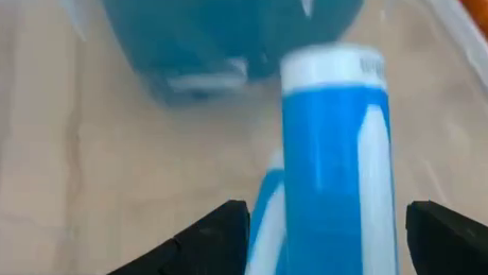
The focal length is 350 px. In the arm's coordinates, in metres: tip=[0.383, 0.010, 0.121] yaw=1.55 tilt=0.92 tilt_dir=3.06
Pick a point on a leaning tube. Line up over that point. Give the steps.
Leaning tube: pixel (335, 201)
Going straight down, the gripper lands at: (326, 208)
Gap right in the picture ≈ 0.003 m
Gap up in the picture ≈ 0.001 m
Picture right, in the arm's axes = (cos(yaw), sin(yaw)) = (cos(1.55), sin(1.55)) = (0.021, 1.000)
Picture up, in the arm's axes = (-sin(yaw), cos(yaw)) = (-1.000, 0.021)
Move = gap right × picture right + gap up × picture up = 0.003 × (0.021, 1.000) + 0.001 × (-1.000, 0.021) = (-0.001, 0.003) m
Goal = tip + move = (0.383, 0.010) + (-0.001, 0.003) = (0.382, 0.013) m
Distance to move = √((-0.001)² + 0.003²) = 0.003 m
Lined up before moving (within 0.02 m)? 0.003 < 0.02, so yes
